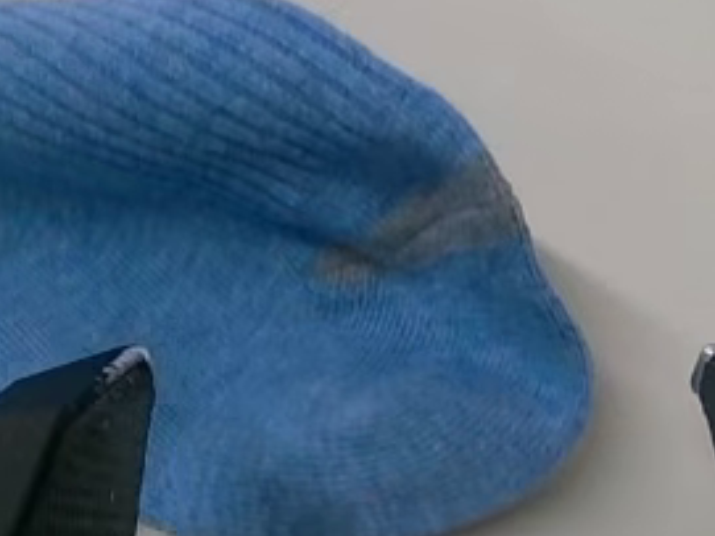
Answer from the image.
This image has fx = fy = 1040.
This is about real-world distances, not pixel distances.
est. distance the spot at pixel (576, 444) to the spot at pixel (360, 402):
3 cm
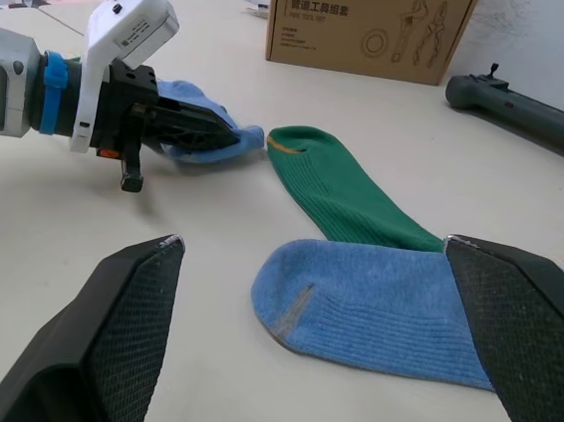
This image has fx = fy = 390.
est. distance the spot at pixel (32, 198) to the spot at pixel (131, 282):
24 cm
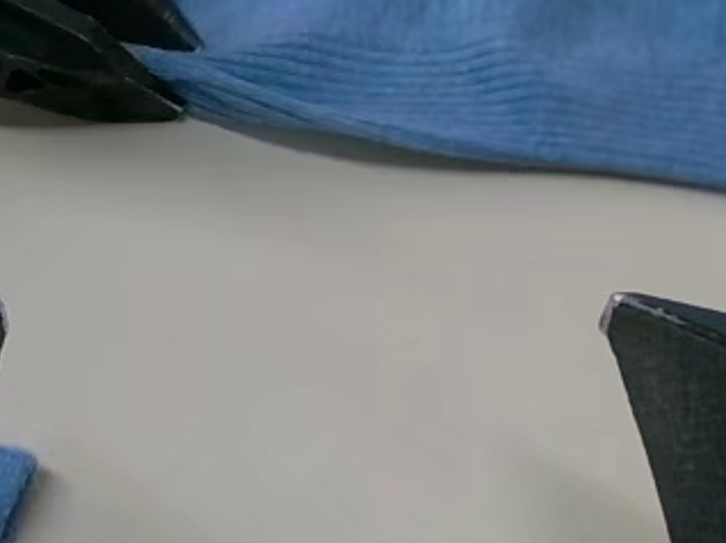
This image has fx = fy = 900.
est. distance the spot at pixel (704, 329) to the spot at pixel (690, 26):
17 cm
